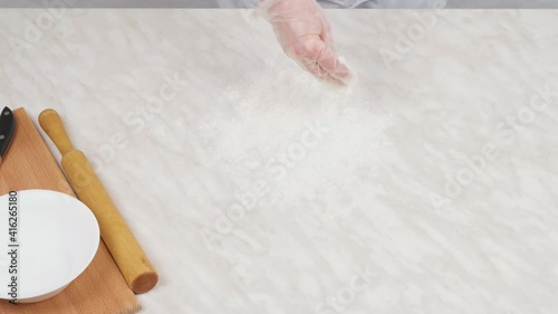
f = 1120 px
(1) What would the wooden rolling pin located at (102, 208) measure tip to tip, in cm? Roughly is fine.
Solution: about 31 centimeters
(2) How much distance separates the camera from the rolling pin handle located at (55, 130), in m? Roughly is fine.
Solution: about 1.79 meters
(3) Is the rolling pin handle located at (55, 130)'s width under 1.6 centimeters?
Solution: no
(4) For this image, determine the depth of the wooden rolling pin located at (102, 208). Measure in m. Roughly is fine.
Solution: about 1.68 meters
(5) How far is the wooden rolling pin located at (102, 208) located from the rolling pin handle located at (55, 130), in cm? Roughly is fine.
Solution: about 18 centimeters
